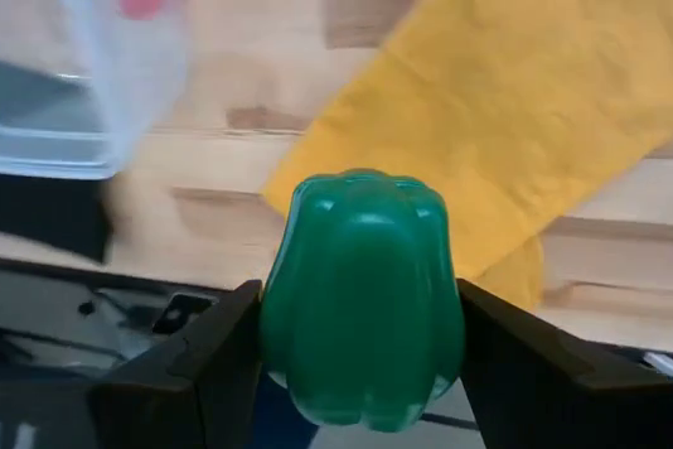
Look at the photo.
Prompt: Find the depth of the green toy pepper. Use inches. Just the number.
Response: 3

Prompt: Estimate the camera's range to the yellow cloth. Use inches. Just the number.
Response: 7

Prompt: Is the green toy pepper's width under 1 inch?
Response: no

